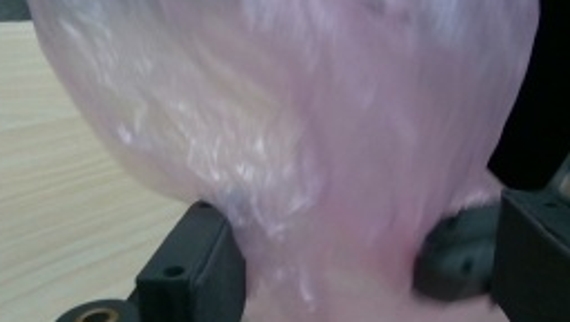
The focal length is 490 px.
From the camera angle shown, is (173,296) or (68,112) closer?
(173,296)

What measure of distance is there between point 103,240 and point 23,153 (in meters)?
0.084

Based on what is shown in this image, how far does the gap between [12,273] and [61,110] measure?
143 millimetres

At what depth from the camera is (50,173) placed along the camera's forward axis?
0.328 meters

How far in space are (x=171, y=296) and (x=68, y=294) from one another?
9.08 inches

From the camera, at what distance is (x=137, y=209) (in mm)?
332

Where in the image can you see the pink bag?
[305, 88]

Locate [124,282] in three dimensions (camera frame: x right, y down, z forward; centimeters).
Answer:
(-9.3, 7.1, 28.9)

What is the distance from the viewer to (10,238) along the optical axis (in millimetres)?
285

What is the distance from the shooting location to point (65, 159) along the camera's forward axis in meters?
0.342

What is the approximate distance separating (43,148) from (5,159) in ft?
0.079

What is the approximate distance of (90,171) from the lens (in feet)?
1.120

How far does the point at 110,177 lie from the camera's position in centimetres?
34.3

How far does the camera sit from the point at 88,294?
276mm

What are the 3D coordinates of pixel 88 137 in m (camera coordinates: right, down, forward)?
(-0.139, -0.016, 0.364)

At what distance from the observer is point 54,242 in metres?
0.293
